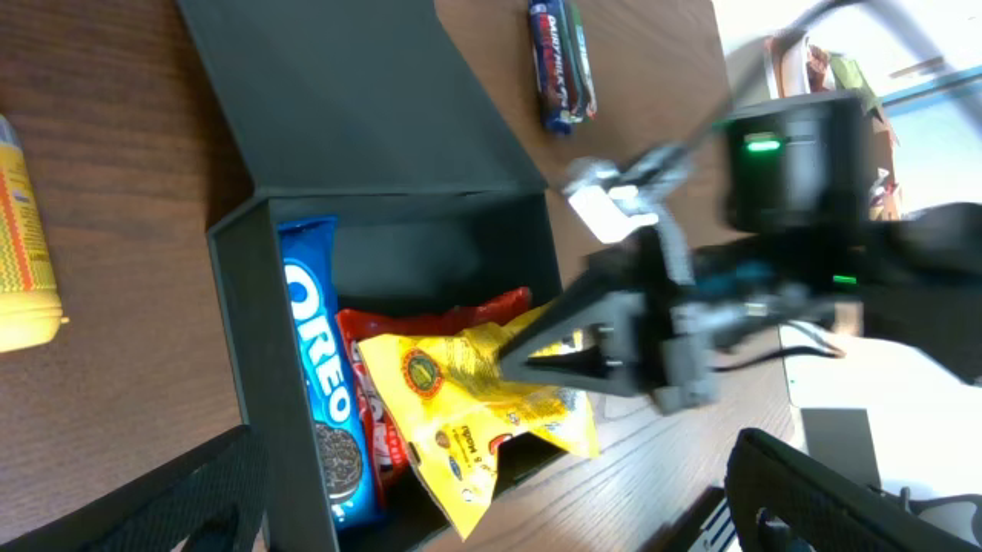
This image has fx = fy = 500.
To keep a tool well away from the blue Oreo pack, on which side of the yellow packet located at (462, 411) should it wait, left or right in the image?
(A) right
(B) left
A
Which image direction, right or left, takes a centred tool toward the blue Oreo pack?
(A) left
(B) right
A
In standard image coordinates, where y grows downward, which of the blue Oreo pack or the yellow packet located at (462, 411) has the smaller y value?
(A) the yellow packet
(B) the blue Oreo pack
B
